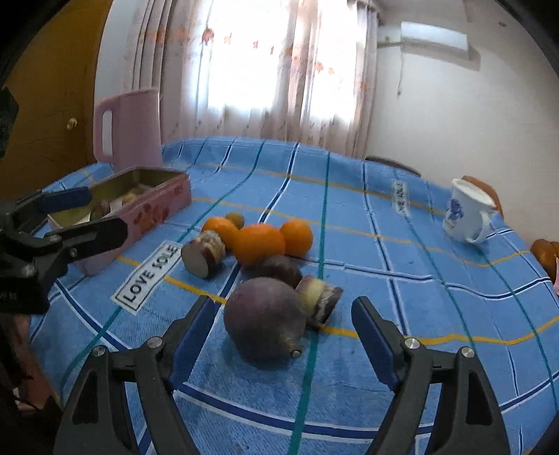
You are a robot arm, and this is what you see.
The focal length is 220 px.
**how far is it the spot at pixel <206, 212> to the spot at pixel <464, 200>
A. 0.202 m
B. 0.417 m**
B. 0.417 m

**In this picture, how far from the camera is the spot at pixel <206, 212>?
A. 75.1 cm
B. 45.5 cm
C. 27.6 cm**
C. 27.6 cm

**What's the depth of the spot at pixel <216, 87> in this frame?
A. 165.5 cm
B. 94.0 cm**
B. 94.0 cm

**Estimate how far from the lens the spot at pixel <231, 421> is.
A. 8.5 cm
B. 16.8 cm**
A. 8.5 cm

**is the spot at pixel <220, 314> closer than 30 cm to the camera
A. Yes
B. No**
A. Yes

